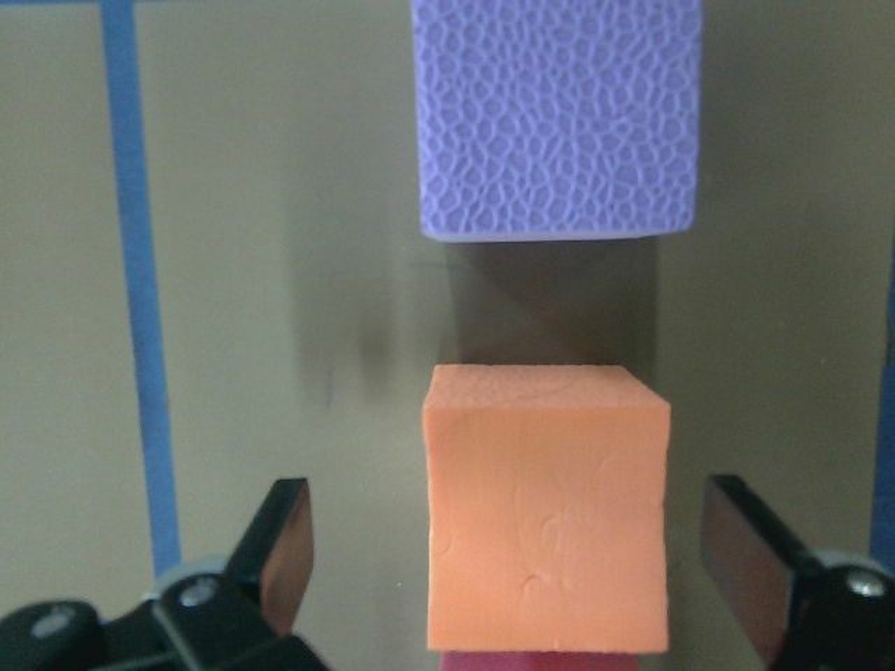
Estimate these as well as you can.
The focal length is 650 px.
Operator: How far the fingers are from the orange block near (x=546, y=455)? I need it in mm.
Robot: 16
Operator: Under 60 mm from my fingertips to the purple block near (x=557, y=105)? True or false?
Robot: false
